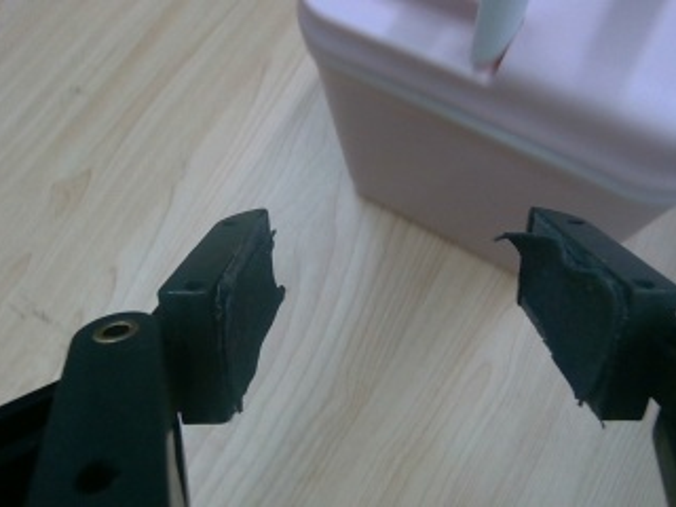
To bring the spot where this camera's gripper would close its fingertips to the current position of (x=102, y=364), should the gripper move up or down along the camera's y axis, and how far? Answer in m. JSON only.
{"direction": "down", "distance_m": 0.020}

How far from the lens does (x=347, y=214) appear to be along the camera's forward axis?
0.285m

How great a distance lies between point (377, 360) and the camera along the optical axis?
0.837 feet

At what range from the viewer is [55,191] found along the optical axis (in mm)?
321

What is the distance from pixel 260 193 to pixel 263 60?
0.349ft

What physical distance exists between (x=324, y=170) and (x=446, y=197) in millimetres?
105

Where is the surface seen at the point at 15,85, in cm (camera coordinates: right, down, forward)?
(-24.2, -12.7, 35.9)

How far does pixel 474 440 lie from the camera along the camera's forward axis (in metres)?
0.236

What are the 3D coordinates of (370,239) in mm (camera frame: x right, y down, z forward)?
(20, -8, 277)

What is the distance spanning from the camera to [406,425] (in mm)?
243

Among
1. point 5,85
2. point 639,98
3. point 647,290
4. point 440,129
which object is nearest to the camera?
point 647,290

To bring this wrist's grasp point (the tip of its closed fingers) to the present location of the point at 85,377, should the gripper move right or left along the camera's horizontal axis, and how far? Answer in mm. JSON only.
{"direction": "left", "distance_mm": 47}

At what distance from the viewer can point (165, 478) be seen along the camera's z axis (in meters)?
0.050

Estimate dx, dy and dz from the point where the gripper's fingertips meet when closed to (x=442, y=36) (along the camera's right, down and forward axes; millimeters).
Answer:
(22, -64, 37)

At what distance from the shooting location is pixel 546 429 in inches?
9.13

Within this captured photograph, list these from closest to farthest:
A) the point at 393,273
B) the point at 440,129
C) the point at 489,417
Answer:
1. the point at 440,129
2. the point at 489,417
3. the point at 393,273

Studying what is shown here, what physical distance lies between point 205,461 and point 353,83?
209 millimetres

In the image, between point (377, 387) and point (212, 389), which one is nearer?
point (212, 389)

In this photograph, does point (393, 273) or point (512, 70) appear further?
point (393, 273)

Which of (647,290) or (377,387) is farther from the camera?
(377,387)

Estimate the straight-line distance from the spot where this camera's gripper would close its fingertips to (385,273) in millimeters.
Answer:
164

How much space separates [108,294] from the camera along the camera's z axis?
29.1 cm

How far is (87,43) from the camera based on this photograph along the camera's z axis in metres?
0.364

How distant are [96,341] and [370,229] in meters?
0.216

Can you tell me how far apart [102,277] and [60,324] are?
36 millimetres

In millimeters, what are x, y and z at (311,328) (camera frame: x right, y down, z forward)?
(-15, 43, 266)

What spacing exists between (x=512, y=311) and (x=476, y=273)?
0.029m
